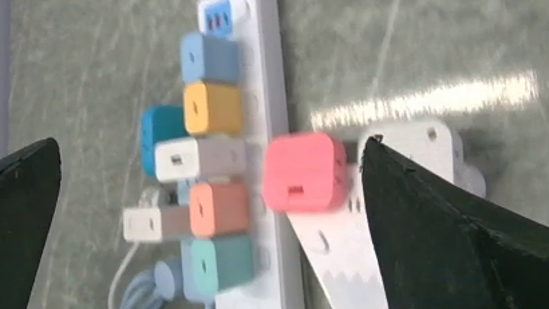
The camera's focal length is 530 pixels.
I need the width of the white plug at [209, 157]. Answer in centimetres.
3
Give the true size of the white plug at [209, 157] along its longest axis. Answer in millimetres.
74
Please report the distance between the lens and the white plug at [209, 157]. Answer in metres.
0.42
